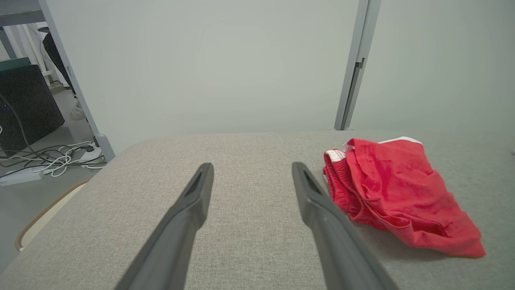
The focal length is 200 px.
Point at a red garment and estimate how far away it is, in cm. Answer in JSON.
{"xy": [396, 193], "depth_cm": 22.5}
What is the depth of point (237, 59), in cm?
66.8
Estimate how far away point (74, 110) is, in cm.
142.8
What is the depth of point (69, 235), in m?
0.256
